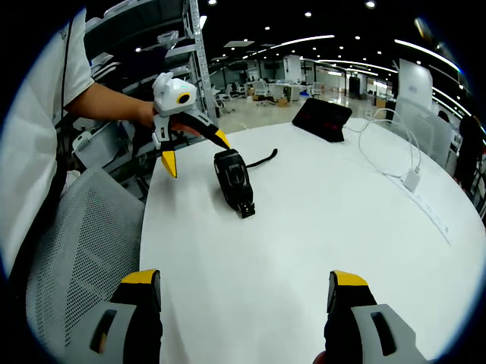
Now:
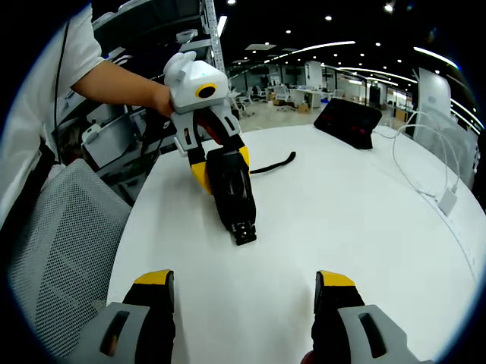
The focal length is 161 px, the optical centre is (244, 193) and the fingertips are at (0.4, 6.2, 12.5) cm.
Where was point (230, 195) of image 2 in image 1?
[236, 183]
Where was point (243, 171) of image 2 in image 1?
[243, 166]
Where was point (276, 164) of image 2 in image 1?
[262, 160]
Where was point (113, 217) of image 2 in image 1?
[130, 214]
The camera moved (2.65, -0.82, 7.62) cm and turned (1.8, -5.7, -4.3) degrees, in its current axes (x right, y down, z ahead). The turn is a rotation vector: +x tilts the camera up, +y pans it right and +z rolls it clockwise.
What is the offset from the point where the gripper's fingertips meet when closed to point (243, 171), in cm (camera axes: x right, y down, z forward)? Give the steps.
Match in image 1: (243, 166)
Lens distortion: small
Without the rotation = (243, 166) rotated by (-1.8, 5.7, 4.3) degrees = (261, 172)
Shift in x = 261 − 243 = 18 px
Pixels from centre = 261 − 244 = 17 px
Depth = (focal length × move right − pixels from centre × move ahead) / shift = (161 × 2.65 − 17 × 7.62) / 18 = (426.65 − 129.54) / 18 = 297.11 / 18 = 16.5 cm
Right of the camera = (x − centre x) × depth / focal length = (243 − 244) × 16.5 / 161 = -0.1 cm
Down from the camera = (y − centre y) × depth / focal length = (171 − 193) × 16.5 / 161 = -2.3 cm
Offset = (right, down, depth) − fingertips = (-0.1, -2.3, 16.5) − (0.4, 6.2, 12.5) = (-0.5, -8.5, 4.0) cm
Is that point where the fingertips would close? no
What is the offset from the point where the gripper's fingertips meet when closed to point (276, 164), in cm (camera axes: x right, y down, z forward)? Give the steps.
Match in image 1: (262, 160)
Lens distortion: small
Without the rotation = (262, 160) rotated by (-1.8, 5.7, 4.3) degrees = (281, 167)
Shift in x = 281 − 276 = 5 px, too small to triangulate
Depth by eye ≈ 29.2 cm
Right of the camera ≈ 6.0 cm
Down from the camera ≈ -5.5 cm
Offset = (right, down, depth) − fingertips = (6.0, -5.5, 29.2) − (0.4, 6.2, 12.5) = (5.6, -11.7, 16.7) cm
Is that point where the fingertips would close? no
